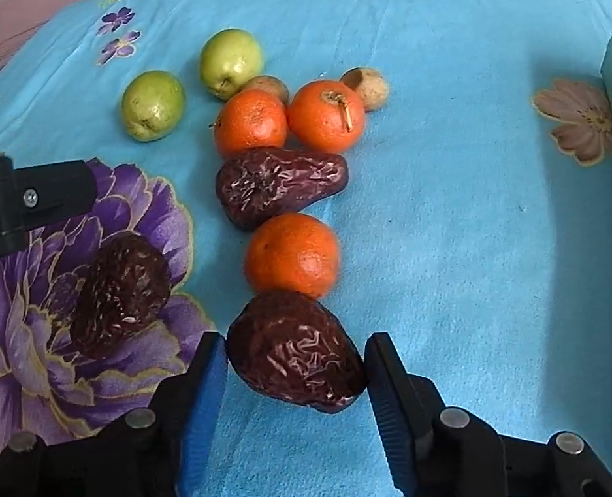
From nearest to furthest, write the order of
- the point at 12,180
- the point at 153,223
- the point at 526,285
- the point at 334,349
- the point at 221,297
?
the point at 12,180 → the point at 334,349 → the point at 526,285 → the point at 221,297 → the point at 153,223

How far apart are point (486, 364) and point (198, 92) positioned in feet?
0.709

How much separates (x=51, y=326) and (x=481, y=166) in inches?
8.58

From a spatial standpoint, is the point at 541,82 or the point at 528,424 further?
the point at 541,82

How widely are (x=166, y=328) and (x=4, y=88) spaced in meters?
0.336

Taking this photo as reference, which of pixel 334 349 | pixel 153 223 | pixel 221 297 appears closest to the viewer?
pixel 334 349

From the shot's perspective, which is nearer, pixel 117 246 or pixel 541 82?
pixel 117 246

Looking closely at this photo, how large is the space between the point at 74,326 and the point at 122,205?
0.072 meters

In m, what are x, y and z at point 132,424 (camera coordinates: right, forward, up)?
(-0.036, 0.073, -0.037)

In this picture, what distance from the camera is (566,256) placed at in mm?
140

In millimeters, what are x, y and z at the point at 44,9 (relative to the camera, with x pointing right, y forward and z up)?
(-448, 489, 412)

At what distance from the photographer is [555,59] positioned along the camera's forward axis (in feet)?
0.651

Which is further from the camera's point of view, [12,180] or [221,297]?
[221,297]

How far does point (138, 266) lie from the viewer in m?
0.142

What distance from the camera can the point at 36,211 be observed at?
0.096 metres

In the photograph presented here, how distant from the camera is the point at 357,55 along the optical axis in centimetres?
22.3

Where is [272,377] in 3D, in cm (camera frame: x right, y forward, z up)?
(-0.9, 10.7, -3.6)

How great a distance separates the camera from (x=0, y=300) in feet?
0.576

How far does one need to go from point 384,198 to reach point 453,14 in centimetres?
16.9

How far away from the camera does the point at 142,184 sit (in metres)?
0.197

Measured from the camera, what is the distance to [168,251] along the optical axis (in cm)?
17.5

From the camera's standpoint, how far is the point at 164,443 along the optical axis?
71 millimetres

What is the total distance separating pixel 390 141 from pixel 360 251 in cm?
6.3
